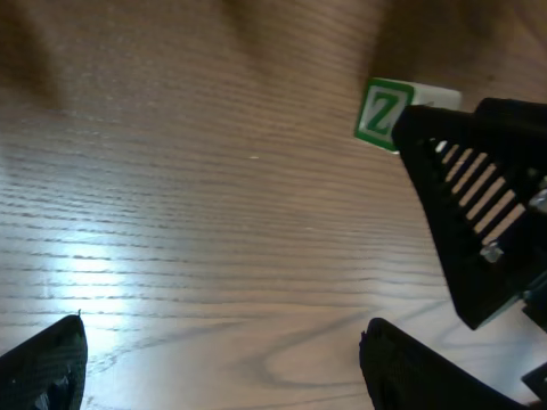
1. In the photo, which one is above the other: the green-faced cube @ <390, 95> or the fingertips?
the green-faced cube @ <390, 95>
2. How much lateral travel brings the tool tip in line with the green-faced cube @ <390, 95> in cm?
7.6 cm to the right
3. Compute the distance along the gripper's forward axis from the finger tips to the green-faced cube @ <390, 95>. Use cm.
approx. 10.3 cm
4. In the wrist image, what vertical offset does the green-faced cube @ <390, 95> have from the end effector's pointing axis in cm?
4.4 cm up
